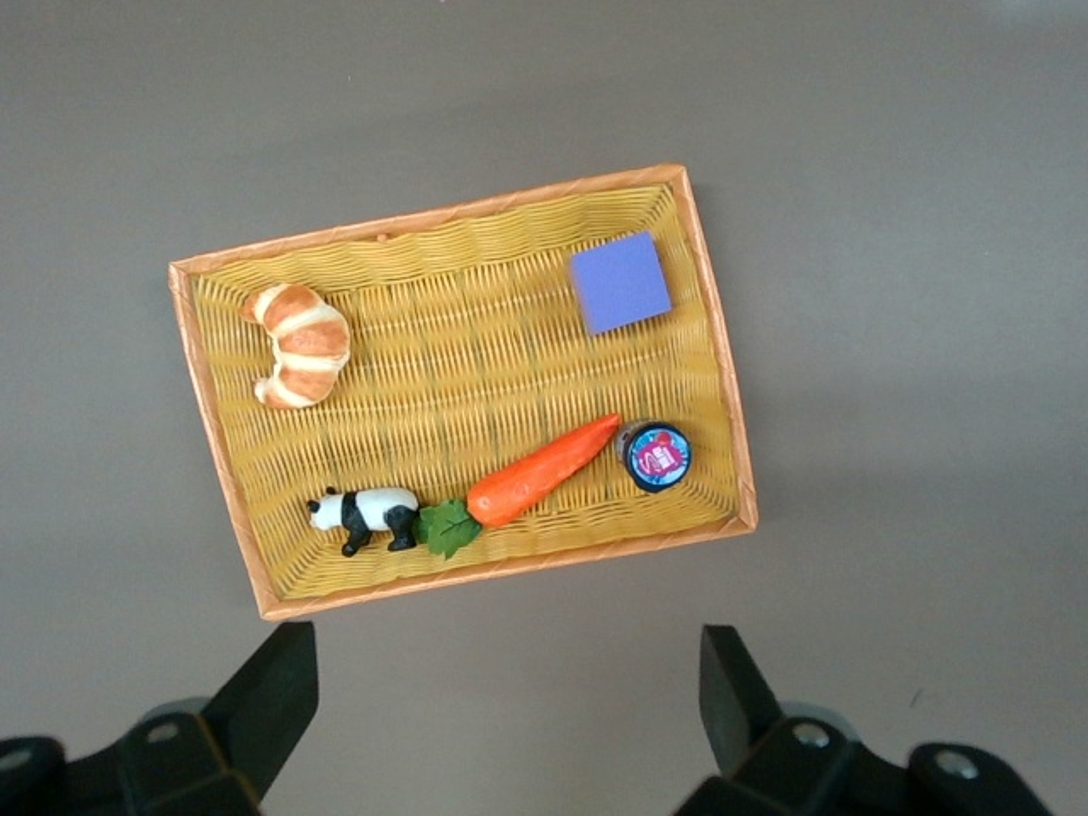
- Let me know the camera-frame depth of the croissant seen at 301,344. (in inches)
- 19.7 in.
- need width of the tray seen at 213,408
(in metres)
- 0.277 m.
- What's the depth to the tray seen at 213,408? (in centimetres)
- 49.9 cm.
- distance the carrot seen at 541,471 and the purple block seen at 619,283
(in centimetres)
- 16.0 cm.
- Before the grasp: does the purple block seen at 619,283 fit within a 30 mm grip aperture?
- No.
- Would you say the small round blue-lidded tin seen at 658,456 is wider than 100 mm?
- No.
